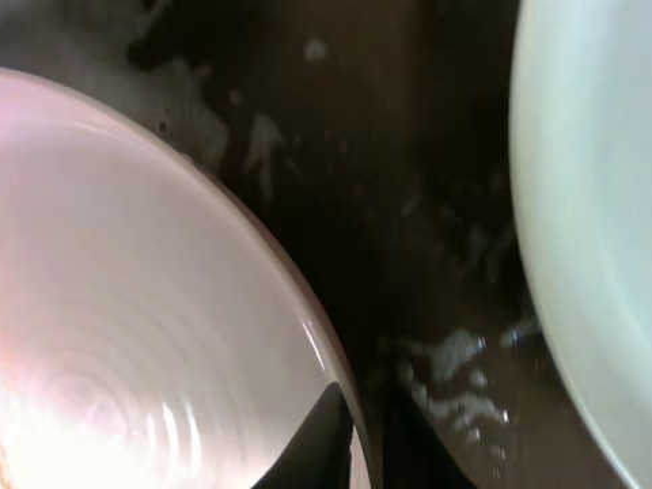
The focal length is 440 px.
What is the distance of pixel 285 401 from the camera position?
10.9 cm

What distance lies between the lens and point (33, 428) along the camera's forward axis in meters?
0.142

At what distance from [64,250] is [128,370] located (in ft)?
0.119

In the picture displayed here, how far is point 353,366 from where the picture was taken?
0.101 m

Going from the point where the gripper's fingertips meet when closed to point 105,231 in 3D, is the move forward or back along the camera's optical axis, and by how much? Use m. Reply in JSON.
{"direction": "forward", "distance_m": 0.023}

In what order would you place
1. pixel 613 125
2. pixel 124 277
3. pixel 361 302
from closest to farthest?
pixel 613 125 < pixel 361 302 < pixel 124 277

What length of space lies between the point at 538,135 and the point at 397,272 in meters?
0.039

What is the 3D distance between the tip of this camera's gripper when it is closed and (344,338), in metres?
0.015

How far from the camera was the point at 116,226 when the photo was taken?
0.382 feet

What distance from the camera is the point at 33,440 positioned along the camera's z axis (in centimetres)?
14.3

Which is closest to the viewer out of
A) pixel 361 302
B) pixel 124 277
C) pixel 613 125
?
pixel 613 125

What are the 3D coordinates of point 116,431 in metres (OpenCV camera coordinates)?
(-0.059, 0.053, 0.131)

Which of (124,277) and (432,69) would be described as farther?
(124,277)

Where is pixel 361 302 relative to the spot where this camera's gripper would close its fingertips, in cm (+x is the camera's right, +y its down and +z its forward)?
(0.0, -2.2, 0.3)

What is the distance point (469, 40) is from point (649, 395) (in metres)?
0.077

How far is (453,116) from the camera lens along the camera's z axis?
0.083 m

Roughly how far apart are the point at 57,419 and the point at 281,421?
0.243 ft

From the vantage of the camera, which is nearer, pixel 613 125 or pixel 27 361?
pixel 613 125

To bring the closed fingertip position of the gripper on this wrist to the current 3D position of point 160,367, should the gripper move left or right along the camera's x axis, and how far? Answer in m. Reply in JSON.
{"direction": "left", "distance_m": 0.051}

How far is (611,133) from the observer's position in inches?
2.92

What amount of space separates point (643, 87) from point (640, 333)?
45mm

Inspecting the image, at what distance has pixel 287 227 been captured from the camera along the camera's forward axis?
0.100 meters

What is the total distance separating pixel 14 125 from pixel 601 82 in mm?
139

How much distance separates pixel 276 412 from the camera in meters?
0.111

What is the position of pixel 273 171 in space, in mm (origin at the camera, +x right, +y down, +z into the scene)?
(-11, -16, 99)

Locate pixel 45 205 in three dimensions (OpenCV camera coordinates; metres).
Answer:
(-0.074, -0.010, 0.123)
